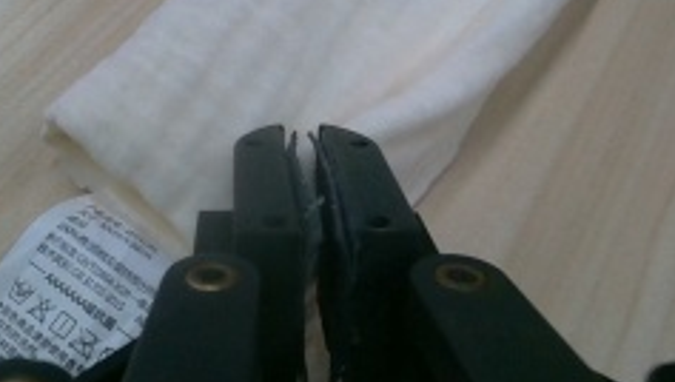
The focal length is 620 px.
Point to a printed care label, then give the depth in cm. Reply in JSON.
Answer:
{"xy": [52, 297], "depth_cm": 11.0}

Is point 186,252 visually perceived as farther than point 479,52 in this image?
No

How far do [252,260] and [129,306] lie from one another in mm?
42

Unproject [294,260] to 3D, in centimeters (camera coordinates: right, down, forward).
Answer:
(-0.6, 0.8, 7.7)

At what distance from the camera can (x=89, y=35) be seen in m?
0.137

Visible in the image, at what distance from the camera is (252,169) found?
0.089 metres

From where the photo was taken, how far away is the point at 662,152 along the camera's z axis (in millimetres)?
142

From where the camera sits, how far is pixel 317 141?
0.099 metres

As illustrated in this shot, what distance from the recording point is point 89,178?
0.109 metres

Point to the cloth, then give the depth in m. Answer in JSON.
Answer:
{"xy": [380, 9], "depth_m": 0.142}

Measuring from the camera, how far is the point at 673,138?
5.67 inches

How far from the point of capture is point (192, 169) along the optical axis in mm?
105

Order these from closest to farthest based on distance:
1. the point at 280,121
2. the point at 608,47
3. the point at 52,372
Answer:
the point at 52,372 → the point at 280,121 → the point at 608,47

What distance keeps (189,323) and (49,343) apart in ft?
0.180

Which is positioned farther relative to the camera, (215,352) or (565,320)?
(565,320)

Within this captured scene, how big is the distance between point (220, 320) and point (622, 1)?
14.1cm

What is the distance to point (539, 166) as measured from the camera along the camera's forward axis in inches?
5.38

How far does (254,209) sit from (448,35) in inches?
2.94

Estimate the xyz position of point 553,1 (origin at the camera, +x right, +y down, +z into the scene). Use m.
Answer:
(0.050, -0.044, 0.150)
